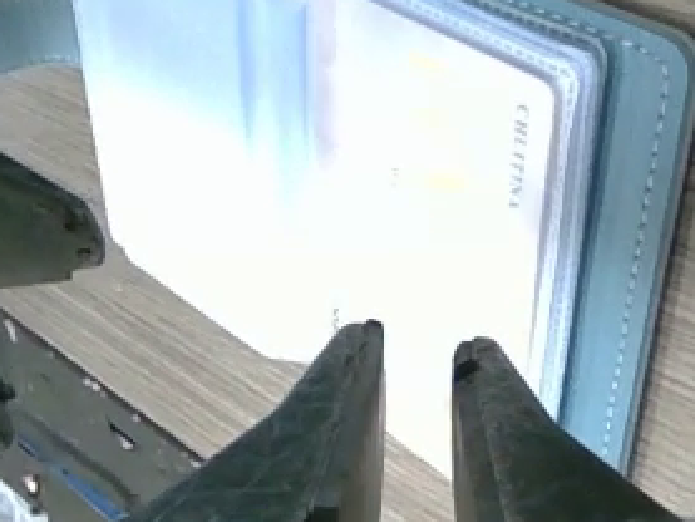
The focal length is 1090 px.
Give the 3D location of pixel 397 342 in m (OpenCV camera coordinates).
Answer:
(0.010, 0.015, 0.206)

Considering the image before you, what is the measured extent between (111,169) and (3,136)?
0.085 meters

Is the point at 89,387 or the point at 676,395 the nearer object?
the point at 676,395

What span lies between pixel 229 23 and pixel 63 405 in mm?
226

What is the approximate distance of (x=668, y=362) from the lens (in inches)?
6.63

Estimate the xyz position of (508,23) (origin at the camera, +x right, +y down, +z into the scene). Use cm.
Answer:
(2.4, -3.5, 15.6)

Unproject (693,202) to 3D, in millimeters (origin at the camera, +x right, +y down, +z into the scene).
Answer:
(50, -8, 151)

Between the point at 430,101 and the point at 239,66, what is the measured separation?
0.168 feet

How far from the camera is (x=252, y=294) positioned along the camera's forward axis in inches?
9.45

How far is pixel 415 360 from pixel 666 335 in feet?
0.179

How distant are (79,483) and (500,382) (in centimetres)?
32.0

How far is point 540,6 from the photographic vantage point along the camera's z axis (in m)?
0.156

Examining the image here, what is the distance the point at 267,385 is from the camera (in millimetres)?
273

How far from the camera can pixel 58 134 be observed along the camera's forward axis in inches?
11.98

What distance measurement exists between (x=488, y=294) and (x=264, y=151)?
5.8 cm

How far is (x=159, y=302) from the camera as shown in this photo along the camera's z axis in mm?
301

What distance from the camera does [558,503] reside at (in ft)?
0.279

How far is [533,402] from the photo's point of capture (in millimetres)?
113

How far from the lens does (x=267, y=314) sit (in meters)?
0.239
